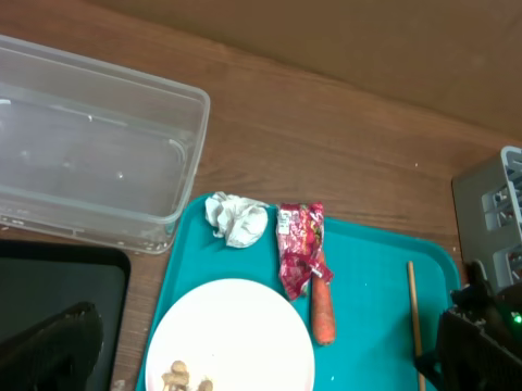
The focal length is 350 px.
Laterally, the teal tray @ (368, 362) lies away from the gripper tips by 12.4 cm to the right.
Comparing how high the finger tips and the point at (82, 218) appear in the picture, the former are lower.
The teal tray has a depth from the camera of 44.5 cm.
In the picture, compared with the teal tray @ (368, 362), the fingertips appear higher.
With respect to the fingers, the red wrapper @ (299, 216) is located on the right.
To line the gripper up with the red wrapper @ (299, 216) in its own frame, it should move 3.9 cm to the right and 16.2 cm down.
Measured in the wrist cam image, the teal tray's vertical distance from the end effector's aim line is 31.2 cm down.
